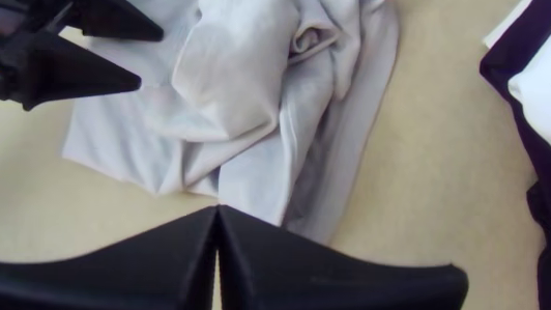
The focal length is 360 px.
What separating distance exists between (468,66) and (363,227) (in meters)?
0.144

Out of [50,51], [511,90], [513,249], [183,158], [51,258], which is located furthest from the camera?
[51,258]

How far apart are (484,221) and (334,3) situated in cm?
18.5

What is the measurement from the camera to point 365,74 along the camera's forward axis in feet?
0.864

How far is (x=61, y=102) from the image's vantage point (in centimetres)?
36.4

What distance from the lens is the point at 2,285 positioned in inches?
1.38

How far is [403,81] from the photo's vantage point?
0.253 meters

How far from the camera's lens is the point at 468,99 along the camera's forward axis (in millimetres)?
234

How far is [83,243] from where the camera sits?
1.008ft

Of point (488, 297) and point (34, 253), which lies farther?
point (34, 253)

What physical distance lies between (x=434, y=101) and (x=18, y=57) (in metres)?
0.283

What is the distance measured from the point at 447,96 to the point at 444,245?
0.105m

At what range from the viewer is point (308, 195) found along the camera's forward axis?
256 millimetres

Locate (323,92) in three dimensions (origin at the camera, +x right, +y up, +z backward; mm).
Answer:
(33, 42, -239)

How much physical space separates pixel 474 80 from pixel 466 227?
0.349ft

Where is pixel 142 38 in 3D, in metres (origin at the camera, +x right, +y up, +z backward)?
(-0.112, 0.098, -0.276)

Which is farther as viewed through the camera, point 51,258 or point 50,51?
point 51,258

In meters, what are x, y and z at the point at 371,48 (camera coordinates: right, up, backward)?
(0.078, 0.082, -0.266)

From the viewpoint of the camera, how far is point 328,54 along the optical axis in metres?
0.243

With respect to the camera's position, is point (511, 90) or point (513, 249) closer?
point (511, 90)

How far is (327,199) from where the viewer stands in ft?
0.824

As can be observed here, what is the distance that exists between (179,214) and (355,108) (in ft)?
0.535

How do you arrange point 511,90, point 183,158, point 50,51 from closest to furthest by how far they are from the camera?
1. point 511,90
2. point 50,51
3. point 183,158
